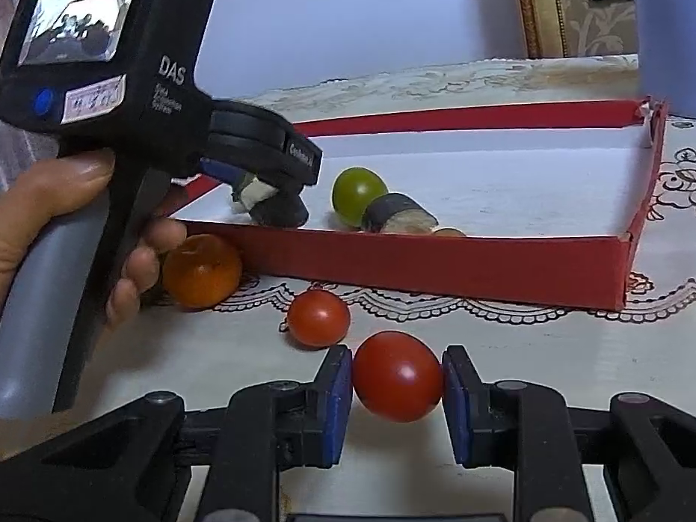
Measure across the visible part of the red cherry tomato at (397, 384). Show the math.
Actual size ≈ 2.2 cm
Edges: (397, 331), (397, 422)
Size in the image = 422 − 331 = 91 px
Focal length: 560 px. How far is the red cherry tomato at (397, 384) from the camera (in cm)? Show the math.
Depth = focal length × actual size / size in the image = 560 × 2.2 / 91 = 13.5 cm
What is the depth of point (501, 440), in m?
0.09
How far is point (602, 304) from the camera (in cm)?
22.3
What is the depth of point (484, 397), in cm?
10.2
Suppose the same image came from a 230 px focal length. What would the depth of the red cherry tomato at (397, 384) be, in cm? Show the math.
Depth = focal length × actual size / size in the image = 230 × 2.2 / 91 = 5.6 cm
